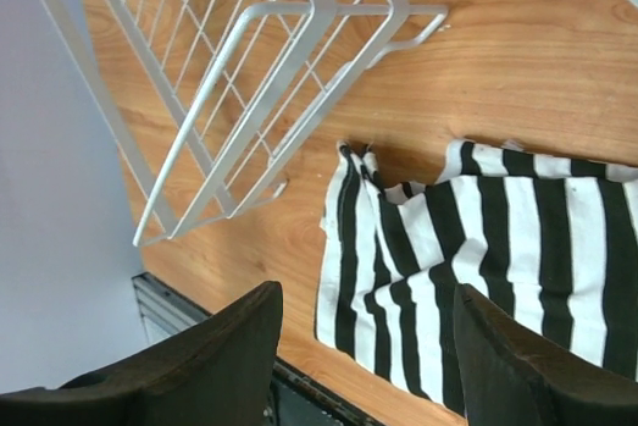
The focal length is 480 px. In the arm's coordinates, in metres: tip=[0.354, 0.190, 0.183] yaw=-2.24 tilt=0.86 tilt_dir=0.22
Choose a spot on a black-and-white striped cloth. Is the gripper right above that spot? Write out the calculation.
Black-and-white striped cloth: at (567, 242)
Spot straight below the gripper: (566, 193)
Offset right in the picture ~ 0.005 m
Offset up in the picture ~ -0.028 m
Picture right, in the arm's axes = (cos(yaw), sin(yaw)) = (cos(-2.24), sin(-2.24)) = (-0.620, -0.784)
Picture up, in the arm's axes = (-sin(yaw), cos(yaw)) = (0.784, -0.620)
Move = offset right * picture right + offset up * picture up = 0.005 * (-0.620, -0.784) + (-0.028) * (0.784, -0.620) = (-0.025, 0.013) m
New position = tip + move = (0.354, 0.190) + (-0.025, 0.013) = (0.329, 0.203) m
Distance to move = sqrt((-0.025)**2 + 0.013**2) = 0.028 m
Lined up (within 0.02 m)? 0.028 >= 0.02, so no
